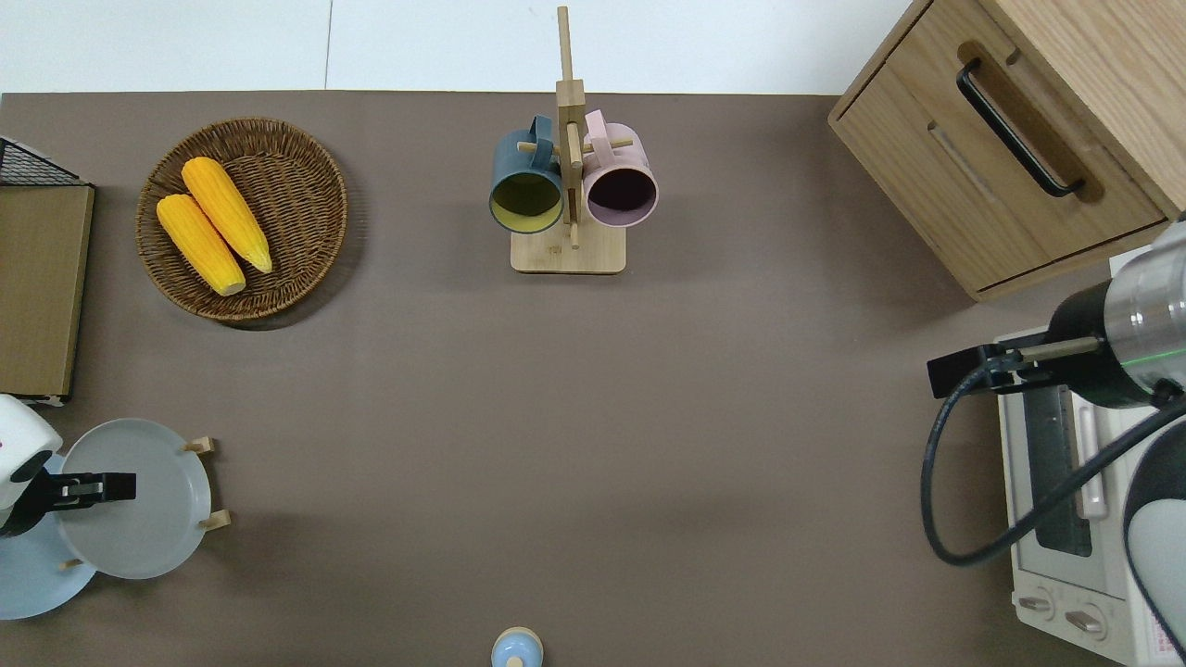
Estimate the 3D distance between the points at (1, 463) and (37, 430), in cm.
3.3
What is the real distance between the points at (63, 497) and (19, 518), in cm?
4.5
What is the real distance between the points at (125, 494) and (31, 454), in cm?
13.8
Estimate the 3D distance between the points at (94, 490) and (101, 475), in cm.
1.4
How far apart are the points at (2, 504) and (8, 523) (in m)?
0.045
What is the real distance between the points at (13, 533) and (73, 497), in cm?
5.1
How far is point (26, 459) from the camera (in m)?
0.520
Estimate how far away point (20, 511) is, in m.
0.555
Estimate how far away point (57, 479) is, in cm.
61.9
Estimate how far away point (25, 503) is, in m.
0.557
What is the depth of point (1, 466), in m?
0.512
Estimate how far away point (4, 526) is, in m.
0.544
